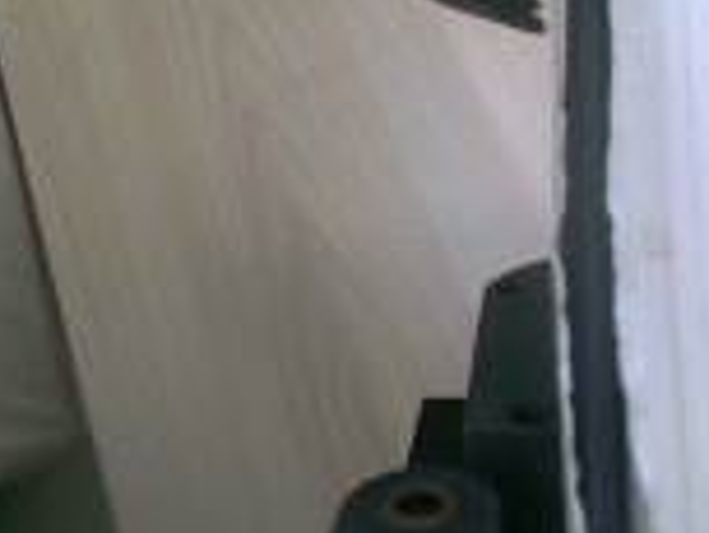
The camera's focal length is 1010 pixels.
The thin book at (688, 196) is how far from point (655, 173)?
0.3 centimetres
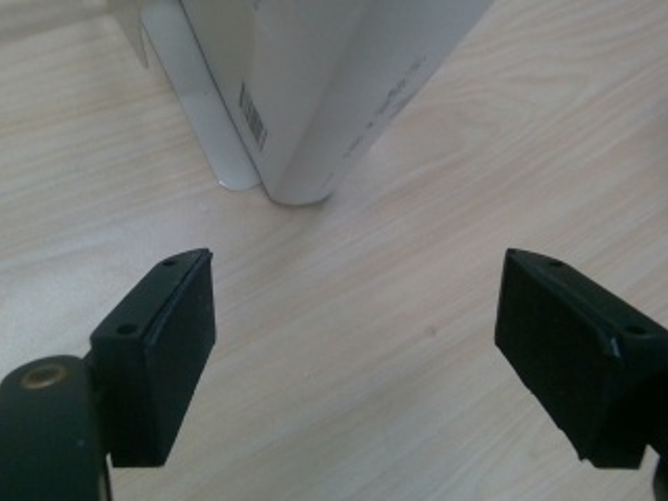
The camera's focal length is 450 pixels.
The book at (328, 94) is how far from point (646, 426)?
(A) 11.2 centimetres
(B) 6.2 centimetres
A
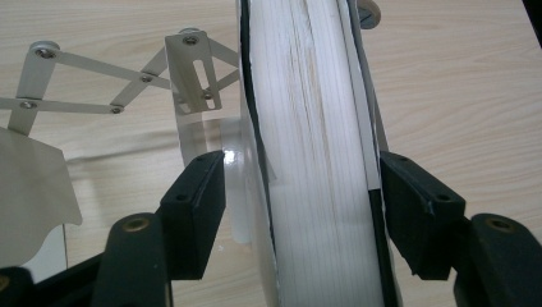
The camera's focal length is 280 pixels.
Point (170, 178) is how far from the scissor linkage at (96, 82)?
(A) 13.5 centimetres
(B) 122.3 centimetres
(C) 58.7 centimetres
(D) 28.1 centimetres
A
